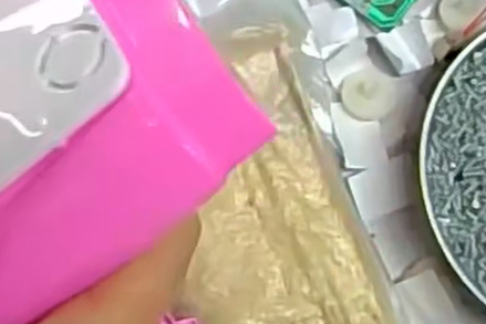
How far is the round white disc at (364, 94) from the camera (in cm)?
33.5
